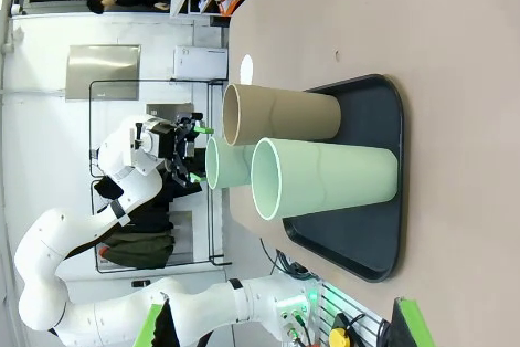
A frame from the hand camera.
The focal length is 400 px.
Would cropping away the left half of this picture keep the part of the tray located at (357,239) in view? yes
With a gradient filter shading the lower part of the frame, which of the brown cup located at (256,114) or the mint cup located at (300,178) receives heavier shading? the mint cup
